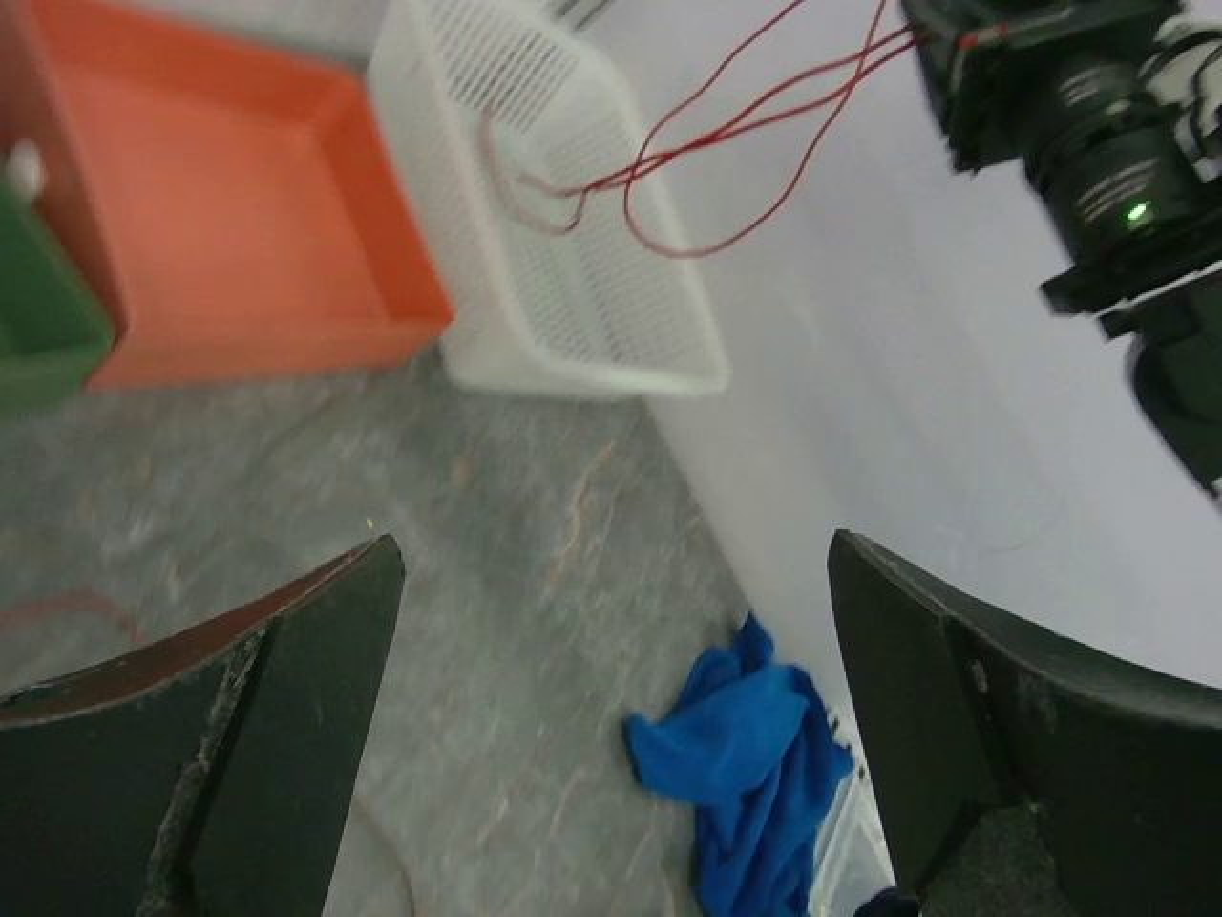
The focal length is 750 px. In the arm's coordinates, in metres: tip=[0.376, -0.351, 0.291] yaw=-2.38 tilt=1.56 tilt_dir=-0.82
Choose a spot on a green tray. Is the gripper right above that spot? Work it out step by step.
Green tray: pixel (58, 333)
Going straight down, the gripper lands at: (116, 801)
Offset right in the picture ≈ -0.102 m
Offset up in the picture ≈ 0.152 m
Picture right, in the arm's axes = (cos(yaw), sin(yaw)) = (cos(-2.38), sin(-2.38)) = (-0.724, -0.690)
Picture up, in the arm's axes = (-sin(yaw), cos(yaw)) = (0.690, -0.724)
Move = offset right × picture right + offset up × picture up = -0.102 × (-0.724, -0.690) + 0.152 × (0.690, -0.724) = (0.179, -0.040) m
Goal = tip + move = (0.376, -0.351) + (0.179, -0.040) = (0.555, -0.391) m
Length of the move = √(0.179² + (-0.040)²) = 0.183 m
Lined up (within 0.02 m)? 0.183 ≥ 0.02, so no
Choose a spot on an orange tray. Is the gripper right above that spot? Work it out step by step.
Orange tray: pixel (222, 199)
Going straight down, the gripper lands at: (116, 801)
Offset right in the picture ≈ -0.075 m (measured parallel to the ground, though from here the point appears right of the landing spot)
Offset up in the picture ≈ 0.314 m
Picture right, in the arm's axes = (cos(yaw), sin(yaw)) = (cos(-2.38), sin(-2.38)) = (-0.724, -0.690)
Picture up, in the arm's axes = (-sin(yaw), cos(yaw)) = (0.690, -0.724)
Move = offset right × picture right + offset up × picture up = -0.075 × (-0.724, -0.690) + 0.314 × (0.690, -0.724) = (0.271, -0.176) m
Goal = tip + move = (0.376, -0.351) + (0.271, -0.176) = (0.647, -0.527) m
Length of the move = √(0.271² + (-0.176)²) = 0.323 m
Lined up (within 0.02 m)? 0.323 ≥ 0.02, so no
